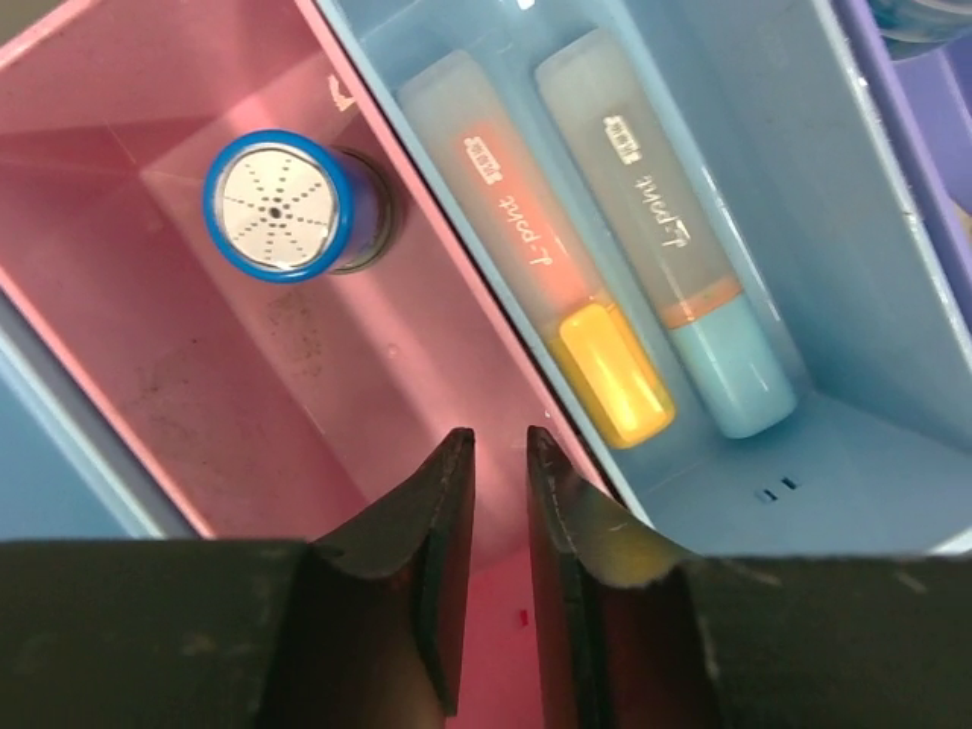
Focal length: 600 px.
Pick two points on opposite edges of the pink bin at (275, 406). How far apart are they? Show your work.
Actual size ≈ 7.0 cm
Edge pixels: (143, 460), (469, 262)
Apparent size = √((469 − 143)² + (460 − 262)²) = 381 px
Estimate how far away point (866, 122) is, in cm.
10.4
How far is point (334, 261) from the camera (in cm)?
10.9
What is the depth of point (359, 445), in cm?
18.3
